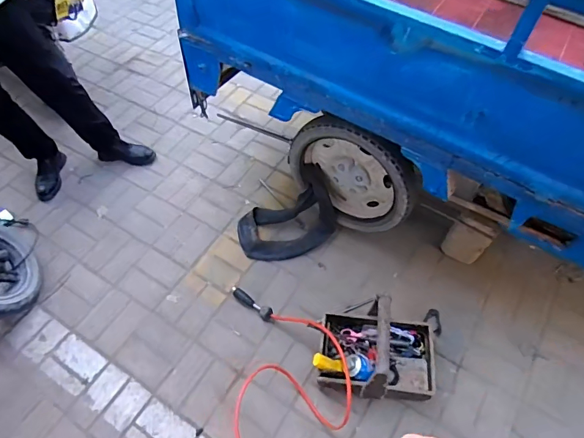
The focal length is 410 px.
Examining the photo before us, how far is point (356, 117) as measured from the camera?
110.7 cm

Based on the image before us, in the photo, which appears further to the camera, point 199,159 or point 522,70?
point 199,159

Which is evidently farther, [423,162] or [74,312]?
[74,312]

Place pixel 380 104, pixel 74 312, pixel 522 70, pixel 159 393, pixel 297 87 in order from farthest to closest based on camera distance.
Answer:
1. pixel 74 312
2. pixel 159 393
3. pixel 297 87
4. pixel 380 104
5. pixel 522 70

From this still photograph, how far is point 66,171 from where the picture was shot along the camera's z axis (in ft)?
5.91

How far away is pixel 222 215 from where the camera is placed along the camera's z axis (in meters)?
1.66

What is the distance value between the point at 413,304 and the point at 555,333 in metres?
0.46

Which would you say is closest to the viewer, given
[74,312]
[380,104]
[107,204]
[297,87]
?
[380,104]

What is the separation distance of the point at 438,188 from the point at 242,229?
0.78m

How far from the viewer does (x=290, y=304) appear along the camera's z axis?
57.94 inches

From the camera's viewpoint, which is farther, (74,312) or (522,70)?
(74,312)

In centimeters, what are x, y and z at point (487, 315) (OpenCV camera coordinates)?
(67.2, 33.4, 140.3)

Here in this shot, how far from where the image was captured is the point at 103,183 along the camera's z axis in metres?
1.76

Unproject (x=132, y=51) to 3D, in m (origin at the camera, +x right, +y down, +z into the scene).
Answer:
(-0.903, -0.950, 2.308)

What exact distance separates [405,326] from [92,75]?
1.99 meters

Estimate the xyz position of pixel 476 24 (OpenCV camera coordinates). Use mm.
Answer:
(626, -662, 1385)

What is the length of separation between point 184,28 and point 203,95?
0.28 m

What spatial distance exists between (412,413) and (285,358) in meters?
0.43

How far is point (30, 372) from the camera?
131.3cm

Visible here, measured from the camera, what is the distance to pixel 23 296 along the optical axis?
138.7 cm

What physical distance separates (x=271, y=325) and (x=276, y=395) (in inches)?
9.21

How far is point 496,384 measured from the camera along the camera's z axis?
4.201 feet

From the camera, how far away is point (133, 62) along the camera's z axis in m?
2.25
